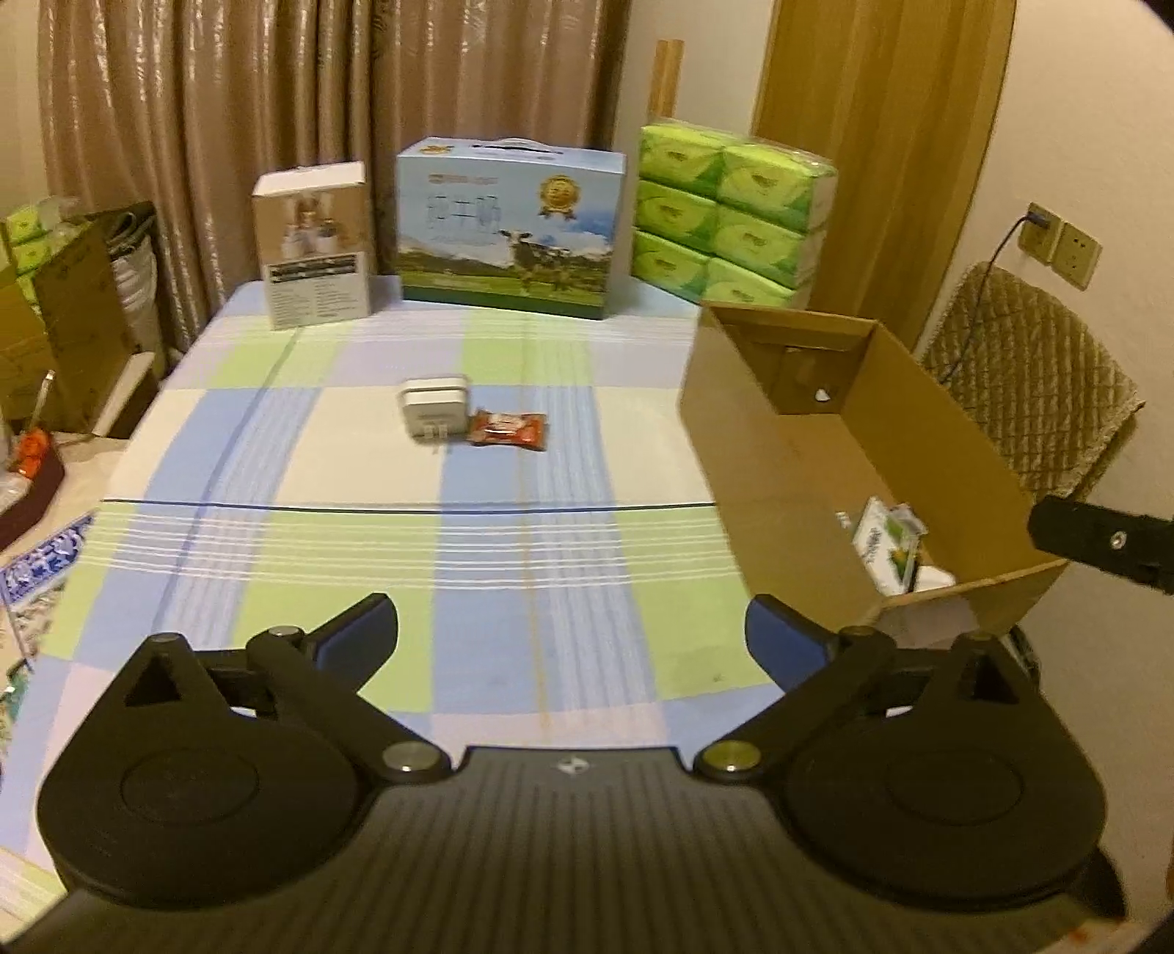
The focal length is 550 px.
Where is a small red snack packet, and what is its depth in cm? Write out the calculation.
Position in the image: (511, 428)
Edge pixels: (468, 428), (545, 432)
Apparent span = √((545 − 468)² + (432 − 428)²) = 77 px
Actual span ≈ 7.0 cm
Distance = focal length × actual span ÷ apparent span = 550 × 7.0 ÷ 77 = 50.0 cm
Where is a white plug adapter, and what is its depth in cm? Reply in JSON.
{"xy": [435, 408], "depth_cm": 45.8}
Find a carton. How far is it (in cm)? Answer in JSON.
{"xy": [888, 544], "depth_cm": 36.3}
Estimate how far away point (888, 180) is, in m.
0.71
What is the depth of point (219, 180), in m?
1.15
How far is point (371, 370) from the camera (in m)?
0.56
